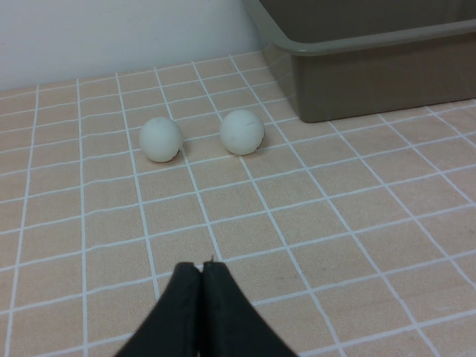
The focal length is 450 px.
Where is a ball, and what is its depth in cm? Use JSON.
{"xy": [160, 133], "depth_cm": 37.7}
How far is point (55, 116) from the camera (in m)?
0.478
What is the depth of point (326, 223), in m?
0.323
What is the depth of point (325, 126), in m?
0.418
